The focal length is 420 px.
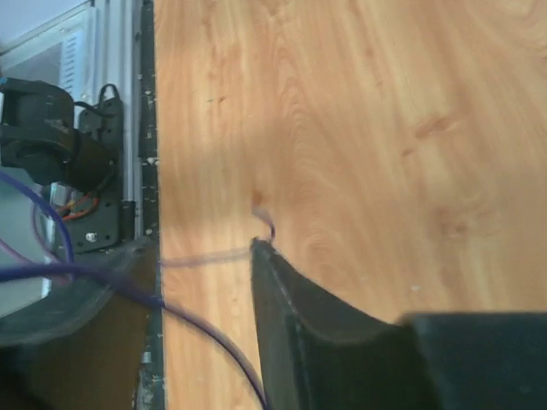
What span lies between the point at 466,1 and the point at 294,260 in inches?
11.31

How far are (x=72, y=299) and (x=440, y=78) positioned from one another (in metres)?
0.39

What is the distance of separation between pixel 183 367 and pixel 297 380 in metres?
0.35

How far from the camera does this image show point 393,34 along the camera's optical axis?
421 mm

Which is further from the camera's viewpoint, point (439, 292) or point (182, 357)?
point (182, 357)

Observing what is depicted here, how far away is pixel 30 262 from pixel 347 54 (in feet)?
1.46

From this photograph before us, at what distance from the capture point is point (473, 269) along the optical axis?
1.107 ft

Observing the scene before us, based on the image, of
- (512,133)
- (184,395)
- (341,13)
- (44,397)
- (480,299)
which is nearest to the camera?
(44,397)

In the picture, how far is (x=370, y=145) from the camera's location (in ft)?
1.29

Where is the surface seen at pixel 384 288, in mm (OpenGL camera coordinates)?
(89, -68, -354)

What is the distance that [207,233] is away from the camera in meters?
0.42

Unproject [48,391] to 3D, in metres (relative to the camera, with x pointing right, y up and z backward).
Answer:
(-0.034, -0.028, -0.059)

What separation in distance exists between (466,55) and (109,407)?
0.41 m

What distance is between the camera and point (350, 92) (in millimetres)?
417

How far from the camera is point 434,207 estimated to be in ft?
1.18

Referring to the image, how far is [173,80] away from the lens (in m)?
0.51

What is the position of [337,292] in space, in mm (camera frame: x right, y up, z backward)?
(53, -74, -365)

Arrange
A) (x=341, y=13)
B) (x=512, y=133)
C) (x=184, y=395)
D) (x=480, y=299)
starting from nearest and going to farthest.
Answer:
(x=480, y=299), (x=512, y=133), (x=184, y=395), (x=341, y=13)

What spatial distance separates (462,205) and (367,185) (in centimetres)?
7.6

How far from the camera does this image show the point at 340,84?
424mm

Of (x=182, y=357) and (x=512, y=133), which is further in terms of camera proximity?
(x=182, y=357)

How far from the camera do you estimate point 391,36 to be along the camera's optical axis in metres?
0.42

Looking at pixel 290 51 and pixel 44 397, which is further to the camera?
pixel 290 51
